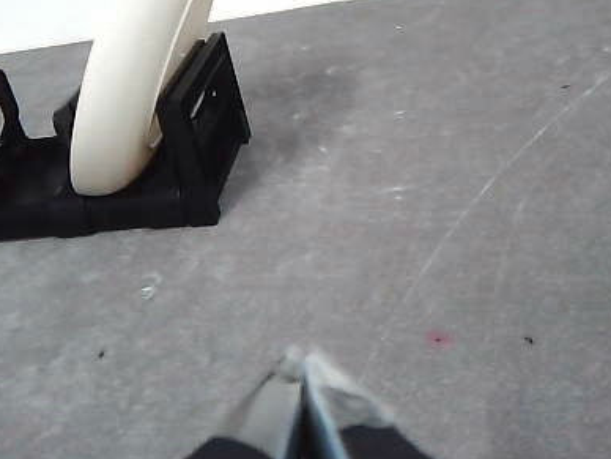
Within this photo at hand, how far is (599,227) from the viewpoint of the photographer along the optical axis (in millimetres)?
347

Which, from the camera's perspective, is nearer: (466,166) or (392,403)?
(392,403)

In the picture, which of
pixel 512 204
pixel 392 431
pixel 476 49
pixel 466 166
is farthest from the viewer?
pixel 476 49

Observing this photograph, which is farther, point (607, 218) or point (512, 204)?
point (512, 204)

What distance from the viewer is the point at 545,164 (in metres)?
0.403

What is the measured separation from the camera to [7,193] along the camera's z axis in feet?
1.584

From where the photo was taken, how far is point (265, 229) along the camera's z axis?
0.405m

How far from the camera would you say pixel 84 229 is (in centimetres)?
43.5

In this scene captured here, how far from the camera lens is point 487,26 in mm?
606

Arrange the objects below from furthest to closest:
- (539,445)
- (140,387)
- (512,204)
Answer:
(512,204) → (140,387) → (539,445)

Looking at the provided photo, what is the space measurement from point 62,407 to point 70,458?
0.031 m

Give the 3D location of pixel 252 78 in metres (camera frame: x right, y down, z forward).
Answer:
(-0.045, -0.130, 0.611)

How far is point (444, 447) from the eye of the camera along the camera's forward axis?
0.847ft

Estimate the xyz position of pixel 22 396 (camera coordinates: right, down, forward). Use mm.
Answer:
(-129, 76, 324)

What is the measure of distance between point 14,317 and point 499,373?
0.251m

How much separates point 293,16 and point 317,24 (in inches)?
1.80

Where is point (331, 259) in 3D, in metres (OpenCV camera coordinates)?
(0.014, 0.016, 0.369)

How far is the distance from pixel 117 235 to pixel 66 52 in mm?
417

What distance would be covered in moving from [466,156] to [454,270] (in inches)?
4.41

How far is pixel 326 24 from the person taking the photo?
0.691 m

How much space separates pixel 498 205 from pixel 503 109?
0.116 meters

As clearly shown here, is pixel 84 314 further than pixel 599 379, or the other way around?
pixel 84 314

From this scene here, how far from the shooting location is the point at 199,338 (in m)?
0.335
